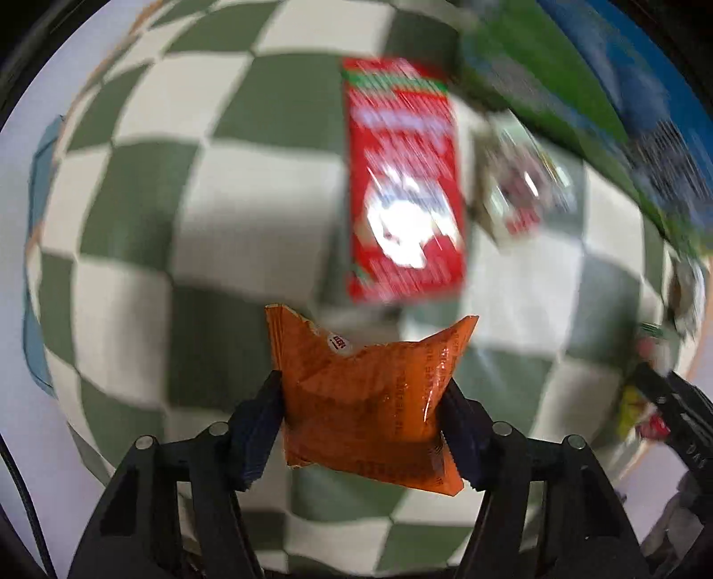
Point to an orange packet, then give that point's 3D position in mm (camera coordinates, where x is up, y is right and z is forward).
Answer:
(370, 401), at (-31, 3, 80)

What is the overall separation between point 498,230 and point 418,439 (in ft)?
0.324

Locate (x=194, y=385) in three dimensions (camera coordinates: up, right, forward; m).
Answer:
(-0.044, -0.085, 0.118)

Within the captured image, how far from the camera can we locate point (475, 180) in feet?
0.380

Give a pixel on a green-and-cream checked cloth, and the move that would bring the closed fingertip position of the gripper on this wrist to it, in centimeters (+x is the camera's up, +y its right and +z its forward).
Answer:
(147, 214), offset (8.0, -11.1, -2.5)

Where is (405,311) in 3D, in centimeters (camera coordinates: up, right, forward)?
(-0.5, 2.1, 12.0)

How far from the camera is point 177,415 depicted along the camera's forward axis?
0.382 feet

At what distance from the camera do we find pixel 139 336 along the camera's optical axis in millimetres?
109

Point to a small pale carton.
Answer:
[526, 191]

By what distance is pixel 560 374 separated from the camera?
0.404 feet

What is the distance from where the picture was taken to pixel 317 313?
4.65 inches

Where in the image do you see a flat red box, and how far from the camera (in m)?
(403, 178), 0.113 m

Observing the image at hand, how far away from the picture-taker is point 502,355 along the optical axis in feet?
0.400

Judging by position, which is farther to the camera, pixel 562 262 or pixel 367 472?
pixel 562 262

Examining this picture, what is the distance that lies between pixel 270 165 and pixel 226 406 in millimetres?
120

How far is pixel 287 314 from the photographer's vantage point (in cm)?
10.2

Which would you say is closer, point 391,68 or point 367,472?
point 367,472

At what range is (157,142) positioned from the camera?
0.102m

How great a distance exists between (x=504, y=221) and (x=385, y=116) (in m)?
0.077
